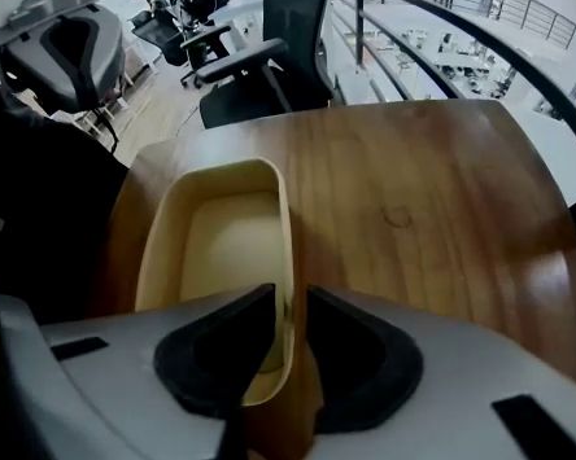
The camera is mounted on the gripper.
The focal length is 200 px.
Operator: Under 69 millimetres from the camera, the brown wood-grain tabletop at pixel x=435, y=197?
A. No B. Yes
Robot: A.
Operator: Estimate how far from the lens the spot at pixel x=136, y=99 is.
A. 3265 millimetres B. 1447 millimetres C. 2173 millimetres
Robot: C.
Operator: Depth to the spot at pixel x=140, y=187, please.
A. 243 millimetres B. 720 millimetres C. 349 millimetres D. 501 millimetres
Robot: A.
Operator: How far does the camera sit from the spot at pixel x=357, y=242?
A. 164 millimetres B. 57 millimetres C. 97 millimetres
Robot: A.
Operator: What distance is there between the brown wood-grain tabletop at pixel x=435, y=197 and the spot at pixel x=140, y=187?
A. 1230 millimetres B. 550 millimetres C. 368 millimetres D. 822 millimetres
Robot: C.
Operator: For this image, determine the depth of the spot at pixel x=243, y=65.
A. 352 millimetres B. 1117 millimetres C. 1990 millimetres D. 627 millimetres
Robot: A.
